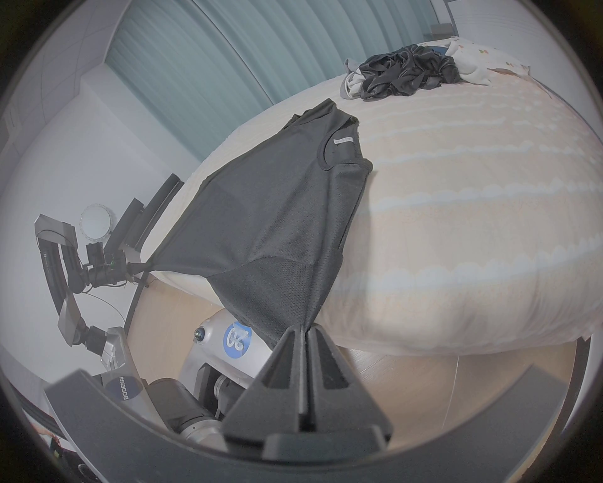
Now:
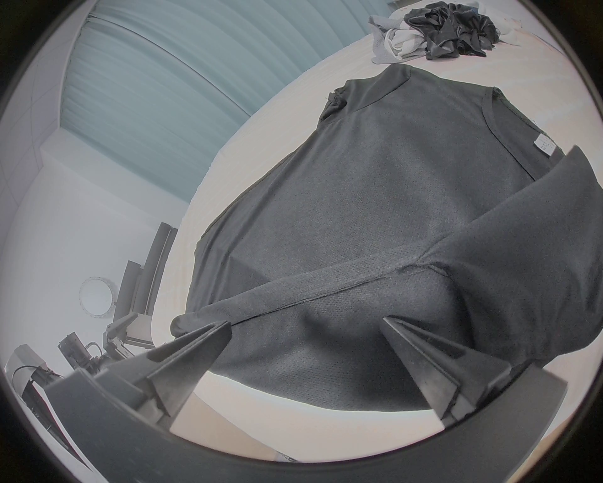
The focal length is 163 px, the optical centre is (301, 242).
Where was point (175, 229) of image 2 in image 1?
[182, 182]
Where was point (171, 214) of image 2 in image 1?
[182, 168]
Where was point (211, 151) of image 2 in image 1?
[233, 123]
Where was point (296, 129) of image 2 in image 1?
[271, 134]
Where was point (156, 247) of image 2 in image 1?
[161, 193]
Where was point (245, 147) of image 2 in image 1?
[249, 134]
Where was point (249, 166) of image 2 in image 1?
[242, 149]
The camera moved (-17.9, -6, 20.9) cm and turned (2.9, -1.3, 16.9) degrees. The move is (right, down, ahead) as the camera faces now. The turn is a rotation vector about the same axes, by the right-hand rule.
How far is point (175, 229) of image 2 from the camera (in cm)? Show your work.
Match in image 1: (182, 182)
Lens distortion: too large to triangulate
Estimated depth ~ 186.3 cm
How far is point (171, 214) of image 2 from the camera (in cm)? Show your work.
Match in image 1: (182, 168)
Lens distortion: too large to triangulate
Estimated depth ~ 190.7 cm
